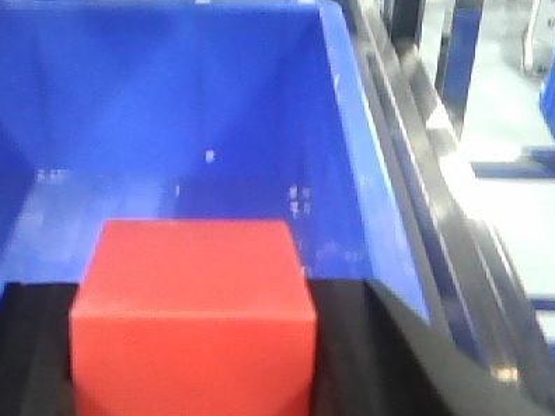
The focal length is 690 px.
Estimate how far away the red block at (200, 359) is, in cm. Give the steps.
Real span ≈ 3.3 cm
Opposite edges: (70, 359), (314, 359)
Apparent span = 314 - 70 = 244 px
Distance = focal length × real span / apparent span = 690 × 3.3 / 244 = 9.3 cm
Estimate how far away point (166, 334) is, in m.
0.093
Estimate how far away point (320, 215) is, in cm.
49.8
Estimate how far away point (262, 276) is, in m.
0.103
